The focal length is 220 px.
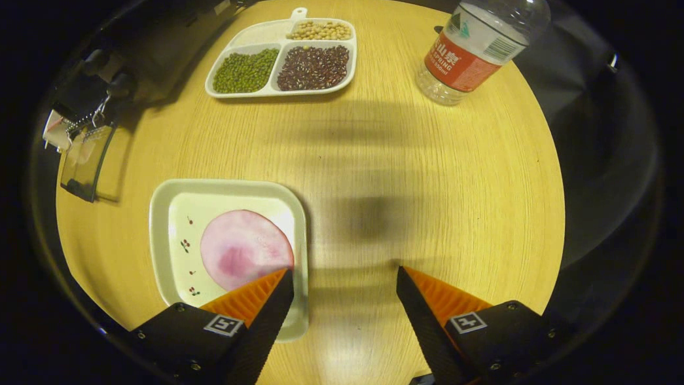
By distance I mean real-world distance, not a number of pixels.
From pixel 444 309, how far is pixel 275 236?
128mm

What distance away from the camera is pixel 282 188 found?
0.509 ft

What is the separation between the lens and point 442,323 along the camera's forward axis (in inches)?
2.74

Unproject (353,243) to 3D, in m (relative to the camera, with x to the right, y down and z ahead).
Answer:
(0.009, 0.045, 0.159)

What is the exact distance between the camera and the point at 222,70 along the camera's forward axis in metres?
0.167

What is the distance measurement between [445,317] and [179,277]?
0.224 m

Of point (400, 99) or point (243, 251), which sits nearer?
point (243, 251)

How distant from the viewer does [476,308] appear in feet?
0.244

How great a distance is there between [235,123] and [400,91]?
0.544 feet

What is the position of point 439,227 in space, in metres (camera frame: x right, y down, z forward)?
(0.082, 0.034, 0.161)

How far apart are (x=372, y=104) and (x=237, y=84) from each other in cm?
13.7

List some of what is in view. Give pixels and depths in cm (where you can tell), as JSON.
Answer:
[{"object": "pale square plate", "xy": [184, 207], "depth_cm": 15.5}, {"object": "water bottle", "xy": [479, 44]}, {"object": "oven", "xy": [119, 70]}, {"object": "wooden table", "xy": [420, 194], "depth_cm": 16.7}]

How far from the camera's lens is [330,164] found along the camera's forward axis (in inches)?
6.62

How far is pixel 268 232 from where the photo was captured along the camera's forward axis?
15.2cm

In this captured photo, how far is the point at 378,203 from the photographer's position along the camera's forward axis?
0.539ft

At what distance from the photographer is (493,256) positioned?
0.157 m

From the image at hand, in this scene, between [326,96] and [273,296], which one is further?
[326,96]

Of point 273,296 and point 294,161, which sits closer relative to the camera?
point 273,296
